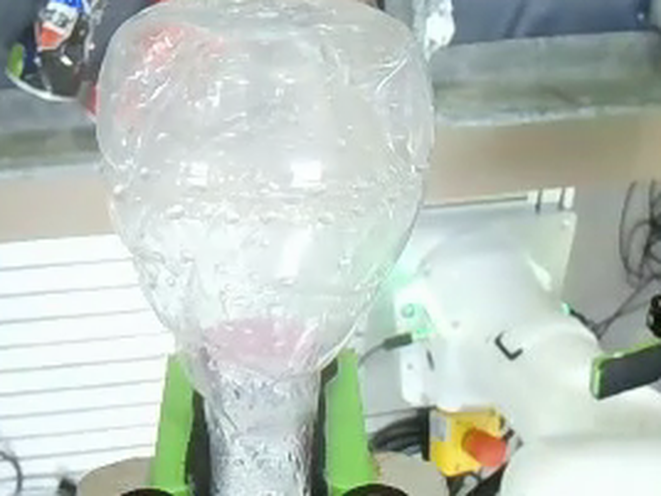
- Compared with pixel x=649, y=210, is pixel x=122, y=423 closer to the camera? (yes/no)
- yes
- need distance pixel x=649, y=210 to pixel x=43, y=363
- 161.0 cm
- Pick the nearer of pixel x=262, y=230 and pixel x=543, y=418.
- pixel x=262, y=230
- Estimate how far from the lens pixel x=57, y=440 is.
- 92.0 cm
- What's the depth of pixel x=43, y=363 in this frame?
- 86.9 cm
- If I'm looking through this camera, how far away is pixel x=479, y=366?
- 85.7 cm
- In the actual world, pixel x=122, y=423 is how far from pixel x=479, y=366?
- 38.3 cm
